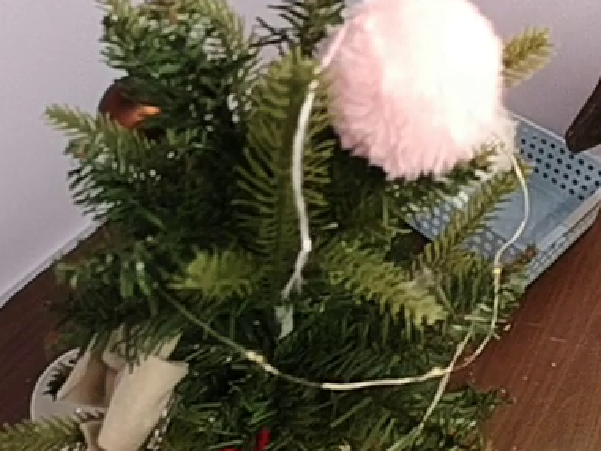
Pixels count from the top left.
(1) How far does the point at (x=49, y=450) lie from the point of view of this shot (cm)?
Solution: about 19 cm
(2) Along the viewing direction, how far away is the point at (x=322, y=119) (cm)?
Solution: about 13 cm
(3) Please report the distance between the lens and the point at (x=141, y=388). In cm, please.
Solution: about 18 cm
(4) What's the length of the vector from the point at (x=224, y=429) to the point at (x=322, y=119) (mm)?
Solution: about 161 mm
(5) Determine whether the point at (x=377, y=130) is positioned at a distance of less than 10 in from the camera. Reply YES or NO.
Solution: YES
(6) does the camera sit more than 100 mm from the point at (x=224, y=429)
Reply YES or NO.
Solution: YES
